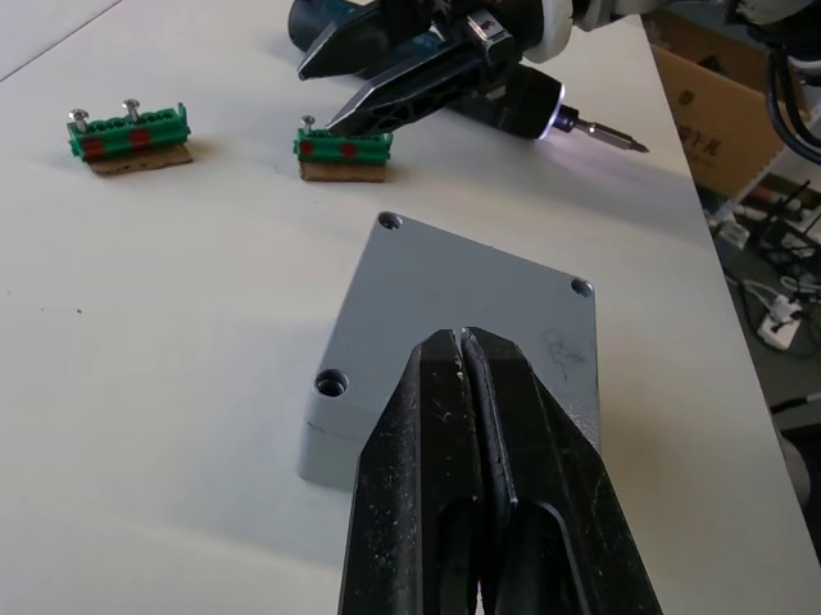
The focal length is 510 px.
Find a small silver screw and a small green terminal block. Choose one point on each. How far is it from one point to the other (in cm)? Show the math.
Small silver screw: pixel (130, 103), depth ≈ 21.4 cm
Small green terminal block: pixel (100, 140), depth ≈ 21.2 cm
Gap across the image ≈ 2.0 cm
Depth gap = 21.4 - 21.2 = 0.2 cm
Straight-line distance = √(gap across the image² + depth gap²) = √(2.0² + 0.2²) = 2.0 cm
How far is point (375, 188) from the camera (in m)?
0.254
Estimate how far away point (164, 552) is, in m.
0.136
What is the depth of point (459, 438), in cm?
6.4
